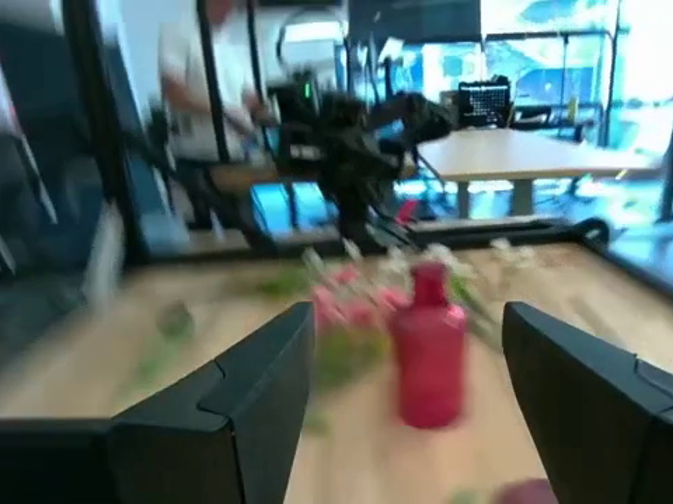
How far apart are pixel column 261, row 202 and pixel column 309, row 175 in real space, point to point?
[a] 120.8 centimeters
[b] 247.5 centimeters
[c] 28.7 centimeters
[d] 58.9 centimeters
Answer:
a
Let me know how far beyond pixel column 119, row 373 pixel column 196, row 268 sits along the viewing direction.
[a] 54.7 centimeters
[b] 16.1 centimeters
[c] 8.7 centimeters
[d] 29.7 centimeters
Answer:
d
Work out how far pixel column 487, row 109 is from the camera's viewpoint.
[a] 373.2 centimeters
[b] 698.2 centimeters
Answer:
a
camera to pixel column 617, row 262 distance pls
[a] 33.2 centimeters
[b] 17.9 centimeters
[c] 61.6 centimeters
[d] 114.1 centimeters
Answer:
c
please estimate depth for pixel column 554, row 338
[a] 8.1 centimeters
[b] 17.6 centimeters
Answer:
a
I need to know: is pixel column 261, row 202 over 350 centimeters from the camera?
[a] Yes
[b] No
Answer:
b
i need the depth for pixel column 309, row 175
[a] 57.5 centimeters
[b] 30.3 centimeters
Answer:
a
